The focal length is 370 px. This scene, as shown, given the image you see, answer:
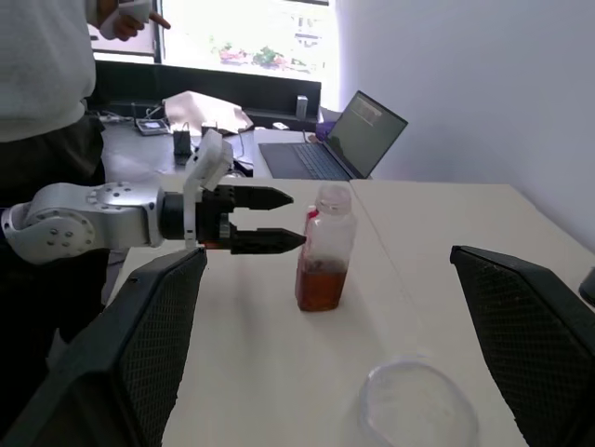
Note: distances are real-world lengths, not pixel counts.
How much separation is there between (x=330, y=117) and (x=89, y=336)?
1170mm

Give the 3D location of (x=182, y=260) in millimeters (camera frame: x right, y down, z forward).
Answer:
(-26, 9, 88)

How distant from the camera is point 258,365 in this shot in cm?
39.2

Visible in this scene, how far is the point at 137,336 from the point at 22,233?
1.001 feet

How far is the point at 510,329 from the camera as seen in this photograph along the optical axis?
76 millimetres

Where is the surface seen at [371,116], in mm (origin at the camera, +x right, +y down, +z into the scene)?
(222, -299, 1028)

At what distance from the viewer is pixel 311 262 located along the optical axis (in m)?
0.423

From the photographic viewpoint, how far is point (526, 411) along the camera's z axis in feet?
0.232

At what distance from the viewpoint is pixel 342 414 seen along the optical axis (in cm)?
35.6

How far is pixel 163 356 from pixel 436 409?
1.252ft

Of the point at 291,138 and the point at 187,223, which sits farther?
the point at 291,138

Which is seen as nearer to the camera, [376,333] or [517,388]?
[517,388]

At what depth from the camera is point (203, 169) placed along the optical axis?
12.71 inches

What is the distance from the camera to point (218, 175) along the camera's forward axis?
330 mm

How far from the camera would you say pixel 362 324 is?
456mm

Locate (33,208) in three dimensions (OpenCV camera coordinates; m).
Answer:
(-0.212, -0.013, 0.300)

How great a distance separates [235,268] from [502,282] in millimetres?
451

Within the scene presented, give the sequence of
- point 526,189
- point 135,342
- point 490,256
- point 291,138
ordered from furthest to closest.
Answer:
point 291,138 → point 526,189 → point 490,256 → point 135,342

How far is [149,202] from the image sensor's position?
325 millimetres

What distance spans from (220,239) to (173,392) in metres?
0.273

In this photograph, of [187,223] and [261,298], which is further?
[261,298]

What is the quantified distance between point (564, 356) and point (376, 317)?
16.62 inches

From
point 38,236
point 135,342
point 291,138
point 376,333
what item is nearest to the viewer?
point 135,342
